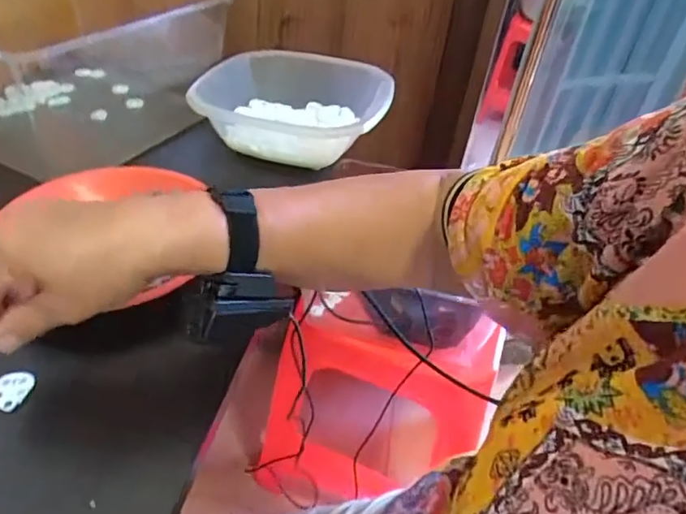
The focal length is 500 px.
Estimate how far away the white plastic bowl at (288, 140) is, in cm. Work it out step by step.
Edge pixels: (188, 88), (378, 123)
True size ≈ 22.6 cm
Size in the image = sqrt((378 - 188)^2 + (123 - 88)^2) = 193 px
Distance = focal length * true size / size in the image = 500 * 22.6 / 193 = 58.5 cm
